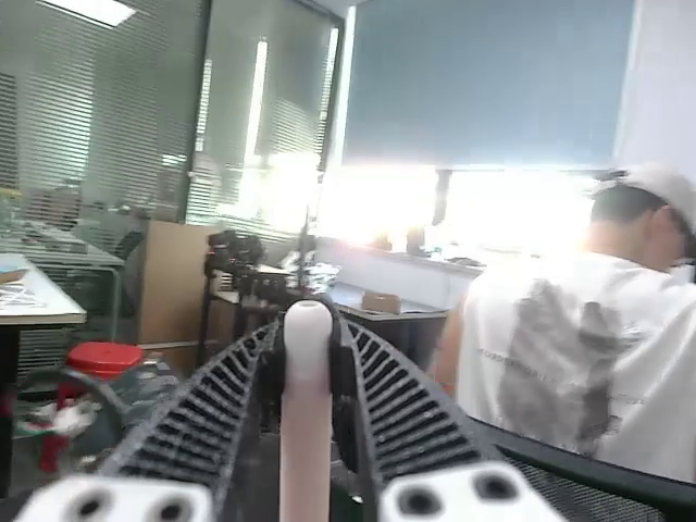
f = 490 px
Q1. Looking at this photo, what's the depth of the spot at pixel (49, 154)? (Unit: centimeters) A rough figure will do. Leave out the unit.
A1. 215

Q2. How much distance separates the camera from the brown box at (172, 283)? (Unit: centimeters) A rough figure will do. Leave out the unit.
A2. 222

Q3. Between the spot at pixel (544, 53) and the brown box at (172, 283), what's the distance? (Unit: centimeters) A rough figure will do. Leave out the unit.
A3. 177

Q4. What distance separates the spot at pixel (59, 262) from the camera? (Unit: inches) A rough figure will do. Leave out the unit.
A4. 86

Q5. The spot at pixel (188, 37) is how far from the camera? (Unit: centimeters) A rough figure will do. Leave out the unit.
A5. 234

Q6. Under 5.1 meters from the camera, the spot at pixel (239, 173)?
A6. yes

